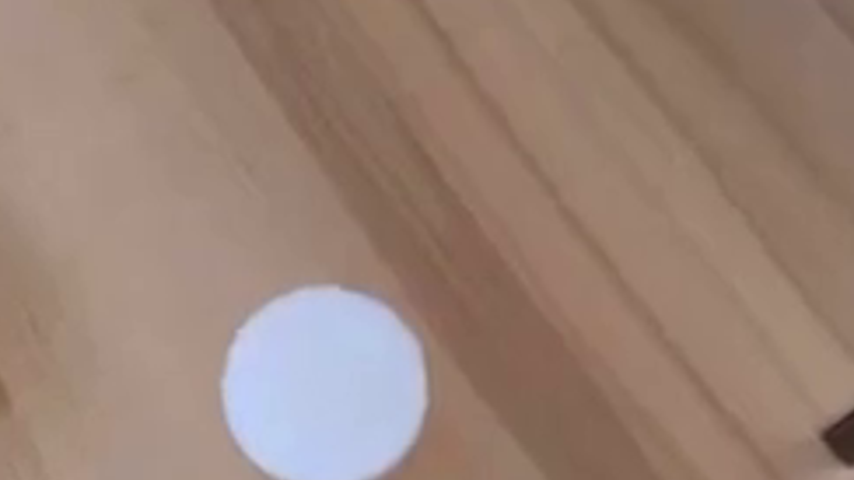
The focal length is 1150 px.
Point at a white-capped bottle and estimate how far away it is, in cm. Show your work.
Pixel: (327, 390)
Opposite edges: (222, 387), (428, 387)
Apparent span = 428 - 222 = 206 px
True span ≈ 4.5 cm
Distance = focal length × true span / apparent span = 1150 × 4.5 / 206 = 25.1 cm
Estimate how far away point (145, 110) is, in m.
0.341
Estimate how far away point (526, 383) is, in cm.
31.1
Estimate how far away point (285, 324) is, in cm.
25.2
